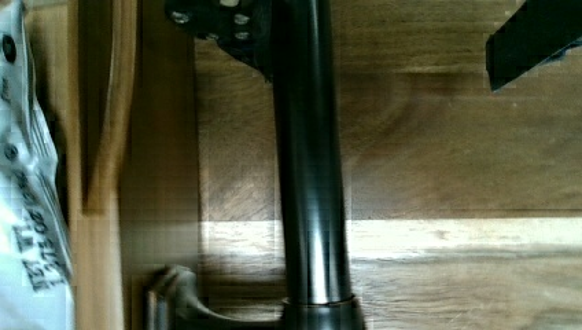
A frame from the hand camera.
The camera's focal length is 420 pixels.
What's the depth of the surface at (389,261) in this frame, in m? 0.202 meters
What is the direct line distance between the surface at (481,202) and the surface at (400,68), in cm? 7.7 centimeters
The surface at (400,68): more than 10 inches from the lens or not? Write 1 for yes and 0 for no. 0
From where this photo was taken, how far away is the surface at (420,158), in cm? 20.8 centimeters
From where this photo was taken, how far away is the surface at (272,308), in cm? 19.8 centimeters
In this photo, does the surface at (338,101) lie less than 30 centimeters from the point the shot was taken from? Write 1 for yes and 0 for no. 1
